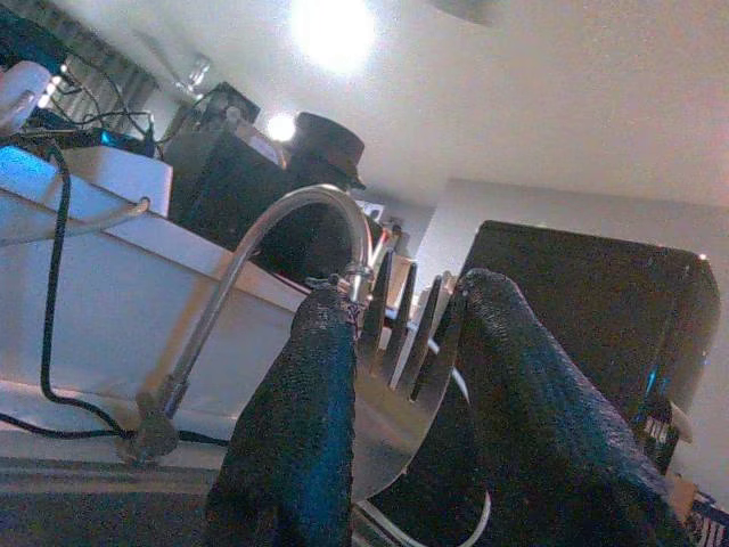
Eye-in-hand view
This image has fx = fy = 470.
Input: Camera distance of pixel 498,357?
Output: 0.074 metres.
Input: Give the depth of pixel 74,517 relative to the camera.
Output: 0.392 metres.
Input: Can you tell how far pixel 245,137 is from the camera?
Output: 0.607 metres.
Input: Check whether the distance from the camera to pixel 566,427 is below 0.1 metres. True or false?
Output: True.
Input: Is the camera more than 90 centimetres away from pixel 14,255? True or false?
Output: False.
